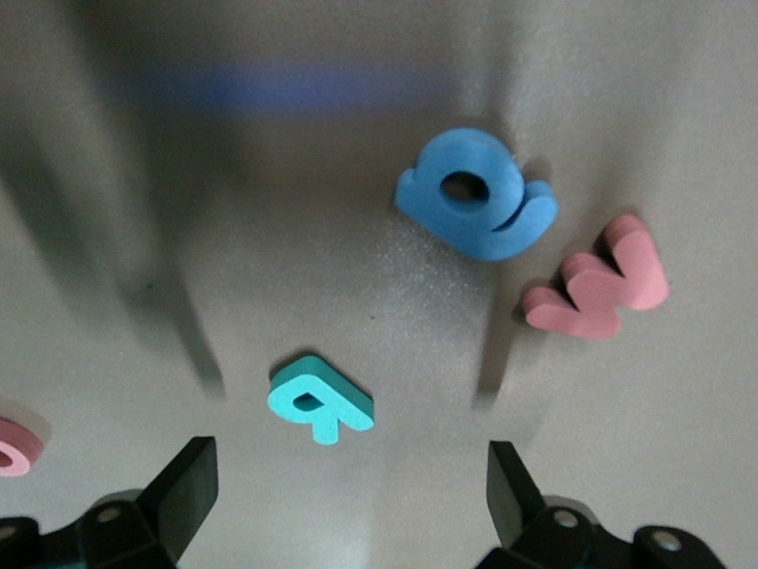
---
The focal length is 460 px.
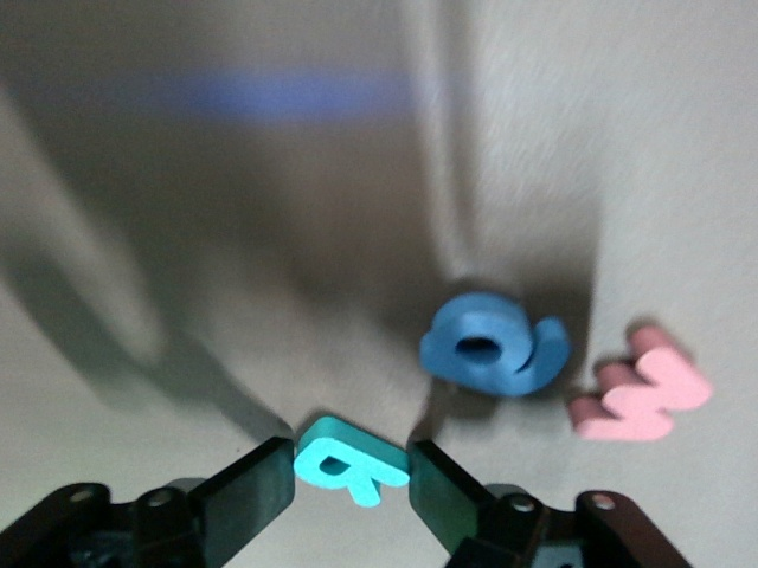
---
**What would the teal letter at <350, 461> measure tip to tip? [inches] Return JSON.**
{"answer_in": 1.4}

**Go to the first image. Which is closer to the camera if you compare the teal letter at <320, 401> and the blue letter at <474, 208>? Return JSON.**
{"answer": "blue letter"}

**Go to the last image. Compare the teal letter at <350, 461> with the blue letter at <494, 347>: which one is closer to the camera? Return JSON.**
{"answer": "blue letter"}

